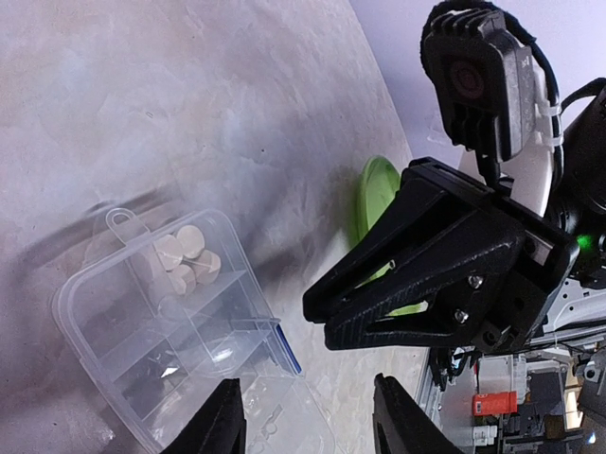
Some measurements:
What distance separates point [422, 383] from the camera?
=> 33.6 cm.
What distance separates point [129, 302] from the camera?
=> 9.6 cm.
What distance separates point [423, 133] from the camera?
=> 55.4 cm.
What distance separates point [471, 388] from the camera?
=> 63.2 cm.
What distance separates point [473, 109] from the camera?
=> 10.4 cm.
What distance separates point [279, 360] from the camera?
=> 15.1 cm.
